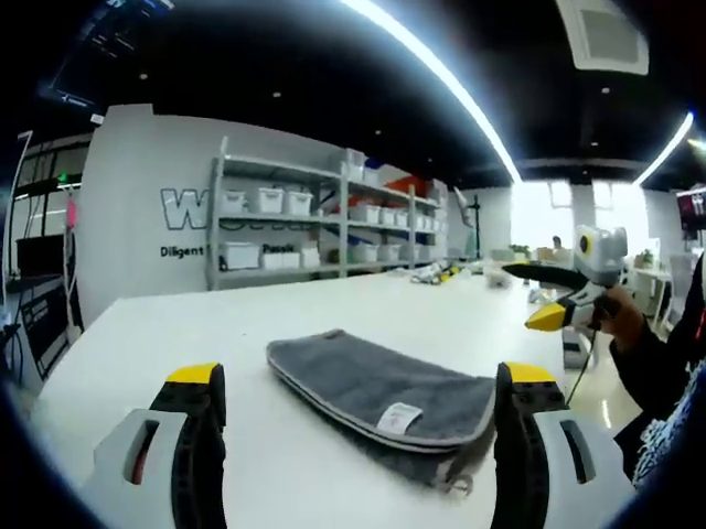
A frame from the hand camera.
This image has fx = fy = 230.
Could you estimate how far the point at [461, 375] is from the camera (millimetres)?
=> 278 millimetres.
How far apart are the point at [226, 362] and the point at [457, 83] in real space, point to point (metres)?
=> 2.570 metres.
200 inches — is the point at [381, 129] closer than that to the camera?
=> Yes.
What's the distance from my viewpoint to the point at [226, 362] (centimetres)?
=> 34.3 centimetres.
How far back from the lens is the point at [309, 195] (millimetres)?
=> 2397 millimetres.
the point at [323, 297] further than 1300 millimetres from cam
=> No.
